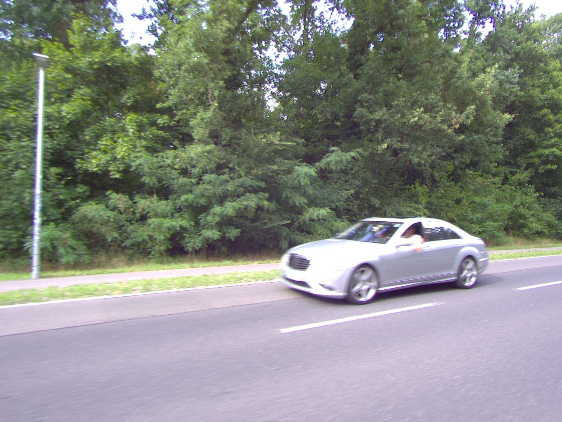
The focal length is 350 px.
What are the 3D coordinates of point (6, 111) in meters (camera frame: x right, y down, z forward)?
(-9.23, -3.22, 11.49)

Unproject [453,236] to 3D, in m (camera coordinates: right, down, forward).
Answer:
(3.70, 0.52, 7.52)

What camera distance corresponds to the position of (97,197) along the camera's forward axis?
13222 mm

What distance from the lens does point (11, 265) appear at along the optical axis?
10.3m

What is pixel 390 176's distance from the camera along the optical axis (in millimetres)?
21385

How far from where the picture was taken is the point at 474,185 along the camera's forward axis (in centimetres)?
2523

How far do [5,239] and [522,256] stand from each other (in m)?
18.0

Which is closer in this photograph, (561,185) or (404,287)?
(404,287)

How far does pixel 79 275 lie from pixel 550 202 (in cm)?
3277

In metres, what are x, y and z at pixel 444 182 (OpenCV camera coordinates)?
(10.07, -1.68, 21.46)

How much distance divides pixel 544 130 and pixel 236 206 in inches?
1075

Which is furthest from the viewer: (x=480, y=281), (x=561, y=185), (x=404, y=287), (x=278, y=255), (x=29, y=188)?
(x=561, y=185)

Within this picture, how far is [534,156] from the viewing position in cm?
2739

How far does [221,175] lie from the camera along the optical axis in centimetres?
1209

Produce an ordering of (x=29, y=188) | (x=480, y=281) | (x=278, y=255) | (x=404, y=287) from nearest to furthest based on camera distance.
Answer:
1. (x=404, y=287)
2. (x=480, y=281)
3. (x=29, y=188)
4. (x=278, y=255)

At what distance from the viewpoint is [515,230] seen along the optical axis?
25.1m

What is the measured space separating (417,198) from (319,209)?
8799mm

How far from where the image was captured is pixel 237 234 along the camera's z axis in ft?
46.6

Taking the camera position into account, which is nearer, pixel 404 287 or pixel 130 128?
pixel 404 287

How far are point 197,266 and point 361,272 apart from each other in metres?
6.09

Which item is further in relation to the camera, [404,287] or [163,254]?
[163,254]

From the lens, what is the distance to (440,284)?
7.61 meters

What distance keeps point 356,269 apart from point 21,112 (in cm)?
1268
